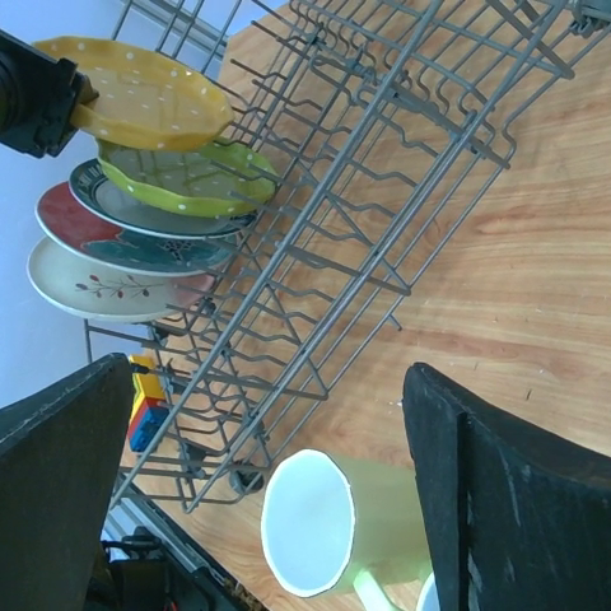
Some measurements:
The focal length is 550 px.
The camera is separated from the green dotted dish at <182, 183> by 532 millimeters.
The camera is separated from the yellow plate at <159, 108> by 513 millimeters.
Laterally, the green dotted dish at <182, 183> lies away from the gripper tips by 97 millimeters left.
